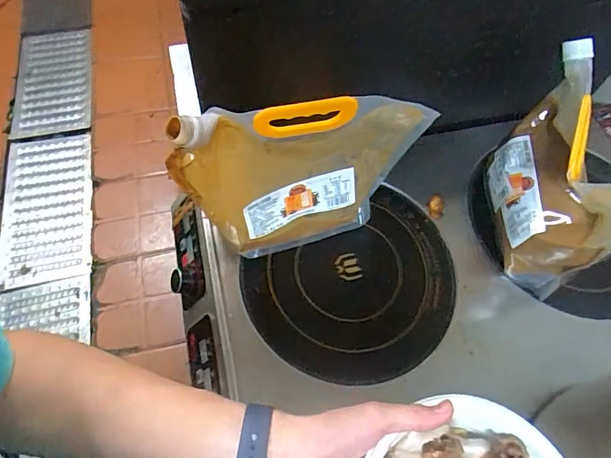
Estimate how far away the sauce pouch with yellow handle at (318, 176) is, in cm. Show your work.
Opposite edges: (169, 141), (438, 115)
True size ≈ 31.2 cm
Size in the image = √((438 - 169)² + (141 - 115)²) = 270 px
Focal length ≈ 470 px
Depth = focal length · true size / size in the image = 470 · 31.2 / 270 = 54.3 cm
